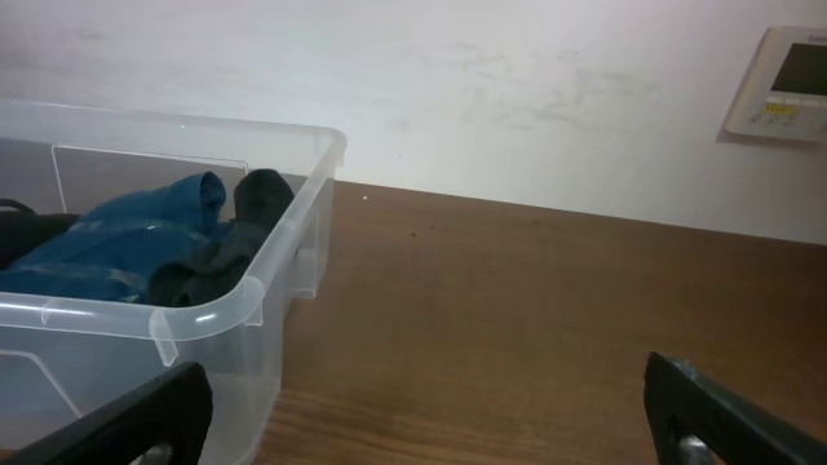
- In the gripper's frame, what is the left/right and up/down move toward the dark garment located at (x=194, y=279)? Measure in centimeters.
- 12.5 centimeters left, 5.5 centimeters down
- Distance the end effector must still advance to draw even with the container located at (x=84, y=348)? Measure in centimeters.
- approx. 7.2 centimeters
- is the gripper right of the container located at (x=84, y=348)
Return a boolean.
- true
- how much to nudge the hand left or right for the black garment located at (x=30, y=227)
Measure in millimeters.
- 319 millimeters left
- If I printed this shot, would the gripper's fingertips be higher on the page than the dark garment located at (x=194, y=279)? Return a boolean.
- false
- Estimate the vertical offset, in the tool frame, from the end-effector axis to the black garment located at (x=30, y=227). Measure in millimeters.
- 71 millimeters down
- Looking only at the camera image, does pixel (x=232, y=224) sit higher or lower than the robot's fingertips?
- higher
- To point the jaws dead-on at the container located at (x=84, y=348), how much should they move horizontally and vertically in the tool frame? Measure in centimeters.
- 14.4 centimeters left, 5.2 centimeters down
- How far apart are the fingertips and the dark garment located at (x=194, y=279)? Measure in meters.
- approx. 0.192 meters
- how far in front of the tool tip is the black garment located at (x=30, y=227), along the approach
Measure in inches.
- approx. 9.6 inches
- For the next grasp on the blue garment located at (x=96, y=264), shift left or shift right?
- left
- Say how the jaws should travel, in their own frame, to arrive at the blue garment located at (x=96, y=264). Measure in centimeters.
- 22.8 centimeters left, 7.5 centimeters down, 19.0 centimeters forward
